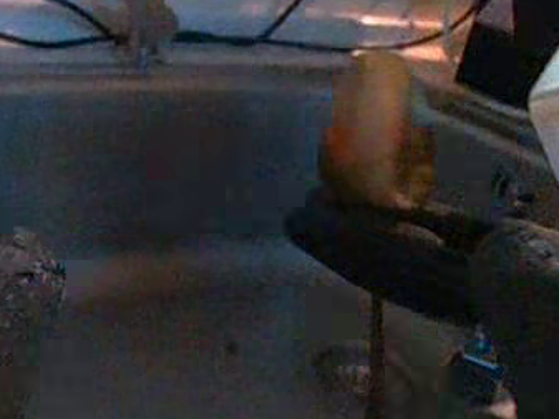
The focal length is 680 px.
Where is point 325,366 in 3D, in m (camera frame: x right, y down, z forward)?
(0.035, 0.125, 0.538)

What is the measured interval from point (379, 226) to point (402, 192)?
15 millimetres

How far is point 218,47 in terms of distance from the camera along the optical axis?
23.48 inches

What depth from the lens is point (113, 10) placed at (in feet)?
1.766

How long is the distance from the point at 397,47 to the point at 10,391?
2.276 feet

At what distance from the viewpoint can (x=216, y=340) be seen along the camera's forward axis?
1.715ft

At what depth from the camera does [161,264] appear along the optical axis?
21.72 inches

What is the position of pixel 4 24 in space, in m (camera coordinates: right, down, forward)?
(-0.208, -0.140, 0.486)

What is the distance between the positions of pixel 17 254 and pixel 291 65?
1.762 ft

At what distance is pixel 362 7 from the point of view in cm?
70.7

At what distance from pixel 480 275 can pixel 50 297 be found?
0.063 metres

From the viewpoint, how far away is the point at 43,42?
50.2 centimetres

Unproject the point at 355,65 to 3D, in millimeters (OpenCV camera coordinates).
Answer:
(25, -49, 233)

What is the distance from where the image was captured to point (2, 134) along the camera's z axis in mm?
433

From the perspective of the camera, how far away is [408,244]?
0.737ft

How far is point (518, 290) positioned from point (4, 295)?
6.6cm

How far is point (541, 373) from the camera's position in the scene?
0.087m
